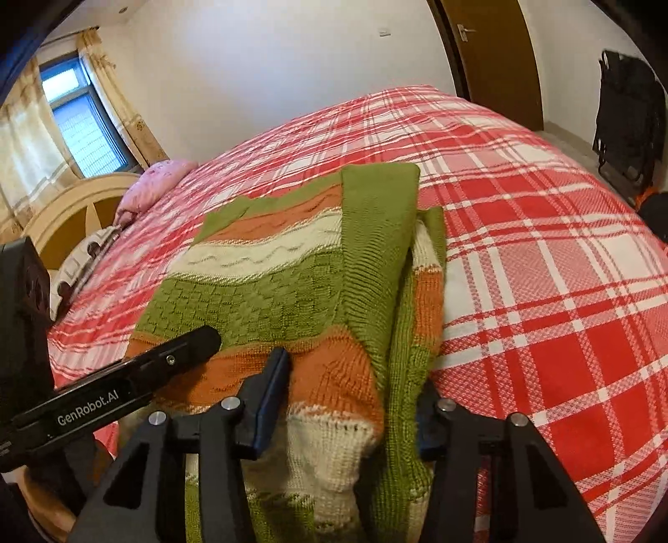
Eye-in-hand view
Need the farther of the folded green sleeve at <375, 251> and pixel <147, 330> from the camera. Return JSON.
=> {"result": "pixel <147, 330>"}
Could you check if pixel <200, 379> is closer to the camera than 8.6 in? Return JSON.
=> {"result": true}
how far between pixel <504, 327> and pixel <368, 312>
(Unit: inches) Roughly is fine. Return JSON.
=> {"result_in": 3}
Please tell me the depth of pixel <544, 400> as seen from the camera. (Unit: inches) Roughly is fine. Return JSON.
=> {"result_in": 3}
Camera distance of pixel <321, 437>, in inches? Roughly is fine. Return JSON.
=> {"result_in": 3}
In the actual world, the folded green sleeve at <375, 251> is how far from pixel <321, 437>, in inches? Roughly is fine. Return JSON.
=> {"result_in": 3}
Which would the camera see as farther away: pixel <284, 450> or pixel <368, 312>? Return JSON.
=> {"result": "pixel <368, 312>"}
